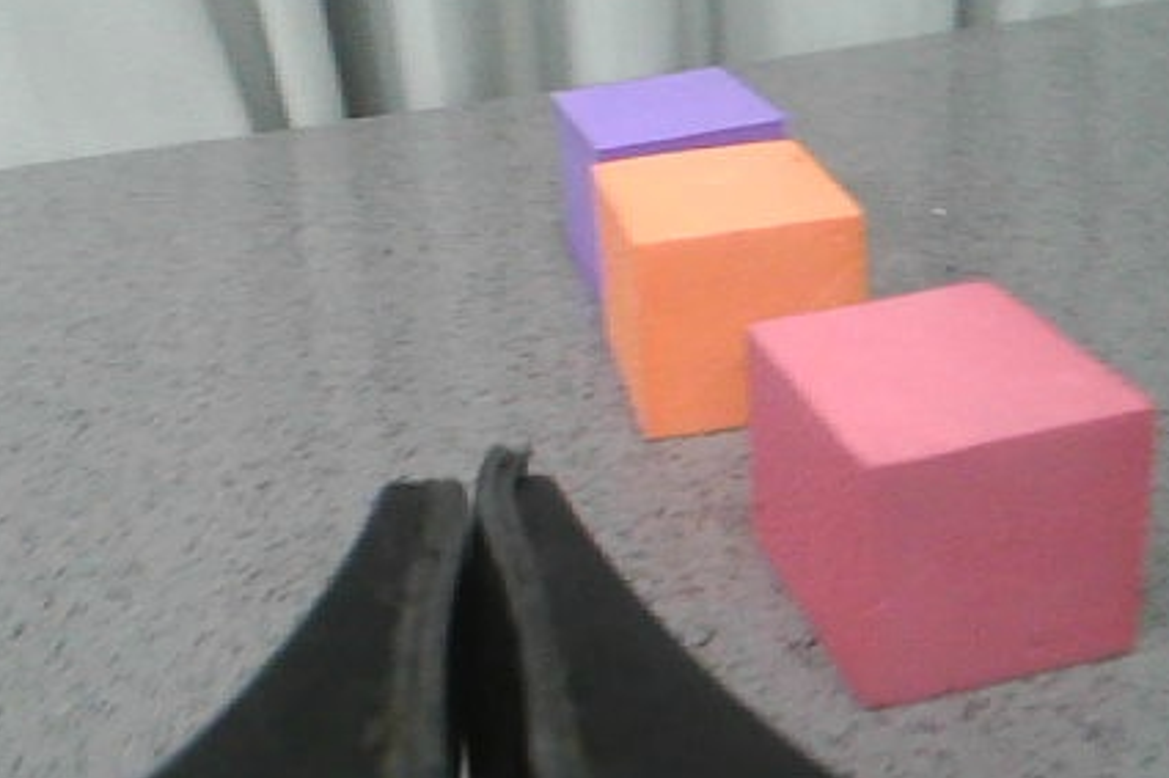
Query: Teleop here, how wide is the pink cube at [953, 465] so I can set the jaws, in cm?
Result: 8.8
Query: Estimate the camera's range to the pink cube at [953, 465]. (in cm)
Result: 24.7
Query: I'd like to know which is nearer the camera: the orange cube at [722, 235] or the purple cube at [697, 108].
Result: orange cube
